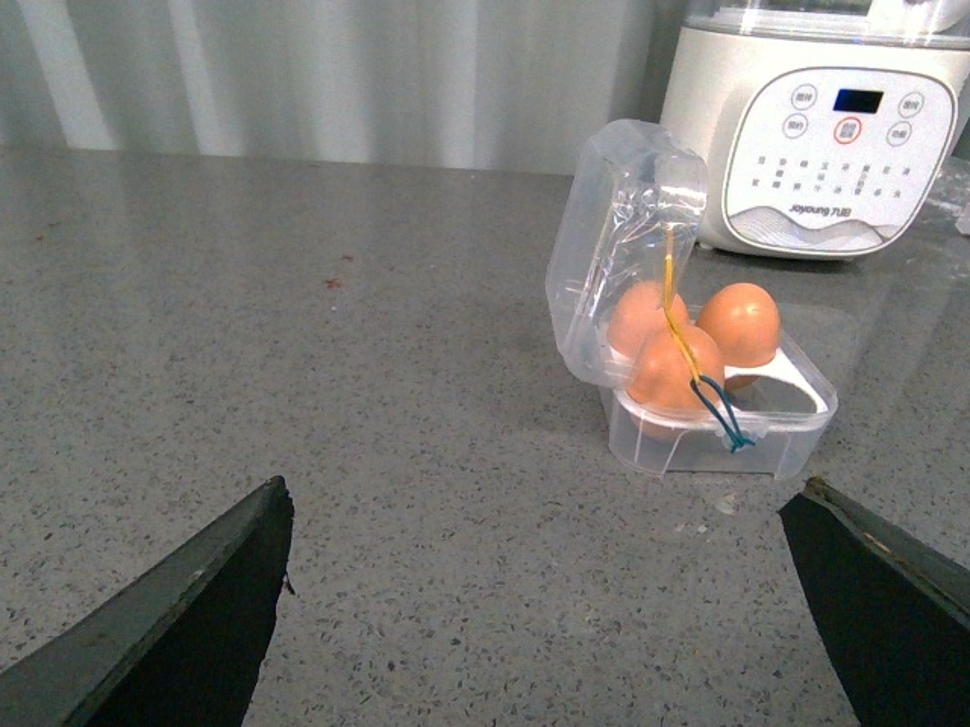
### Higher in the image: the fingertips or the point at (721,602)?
the fingertips

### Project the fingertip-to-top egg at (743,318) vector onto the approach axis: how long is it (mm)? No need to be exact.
189

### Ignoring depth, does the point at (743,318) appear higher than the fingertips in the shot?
yes

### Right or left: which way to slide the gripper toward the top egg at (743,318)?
right

